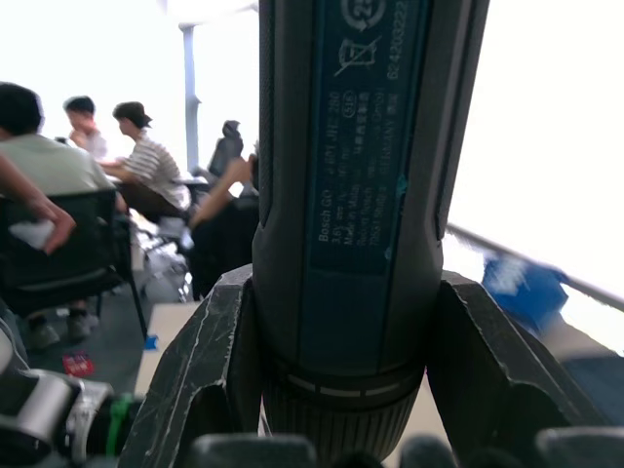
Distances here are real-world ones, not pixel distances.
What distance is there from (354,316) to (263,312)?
18 mm

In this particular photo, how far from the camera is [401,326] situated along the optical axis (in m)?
0.070

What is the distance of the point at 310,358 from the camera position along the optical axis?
0.072 meters

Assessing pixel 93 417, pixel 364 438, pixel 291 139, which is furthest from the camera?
pixel 93 417

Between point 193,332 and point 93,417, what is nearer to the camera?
point 193,332

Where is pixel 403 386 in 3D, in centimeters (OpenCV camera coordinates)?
(1.8, 3.1, 7.7)

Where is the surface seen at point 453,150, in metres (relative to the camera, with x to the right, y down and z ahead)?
(0.022, -0.013, 0.061)

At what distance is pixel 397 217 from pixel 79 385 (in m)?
0.374

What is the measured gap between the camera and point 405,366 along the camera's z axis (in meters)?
0.075

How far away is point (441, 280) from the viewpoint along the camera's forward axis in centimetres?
7.4

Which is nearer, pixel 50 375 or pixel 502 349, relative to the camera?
pixel 502 349

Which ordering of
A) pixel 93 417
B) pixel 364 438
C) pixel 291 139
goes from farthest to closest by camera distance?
pixel 93 417
pixel 364 438
pixel 291 139

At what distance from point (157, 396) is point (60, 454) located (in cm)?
34.4

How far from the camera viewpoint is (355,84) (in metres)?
0.056

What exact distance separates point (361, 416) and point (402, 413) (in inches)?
0.43

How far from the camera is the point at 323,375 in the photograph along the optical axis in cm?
7.3

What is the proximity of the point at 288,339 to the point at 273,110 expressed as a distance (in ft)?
0.135

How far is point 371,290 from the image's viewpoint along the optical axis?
0.214 feet

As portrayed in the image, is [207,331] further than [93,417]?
No

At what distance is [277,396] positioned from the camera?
0.266 ft

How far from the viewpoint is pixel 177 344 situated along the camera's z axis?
0.064 meters

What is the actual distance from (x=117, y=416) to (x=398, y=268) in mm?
343

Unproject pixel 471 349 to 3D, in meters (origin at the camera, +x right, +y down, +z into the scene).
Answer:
(0.027, 0.020, 0.065)
